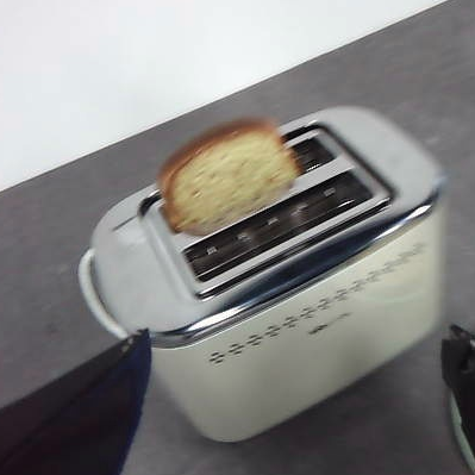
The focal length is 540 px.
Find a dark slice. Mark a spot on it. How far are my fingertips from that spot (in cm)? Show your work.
Where the fingertips would meet: pixel (297, 345), depth ≈ 13.3 cm
Dark slice: pixel (227, 174), depth ≈ 39.2 cm
Ahead = object depth - fingertip depth = 39.2 - 13.3 = 25.9 cm
Right of the fingertips ≈ -5.1 cm
Down from the fingertips ≈ -7.2 cm
Total distance = √(ahead² + right² + down²) = √(25.9² + (-5.1)² + (-7.2)²) = 27.4 cm
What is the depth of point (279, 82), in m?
0.82
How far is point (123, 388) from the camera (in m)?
0.11
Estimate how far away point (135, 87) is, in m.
0.76
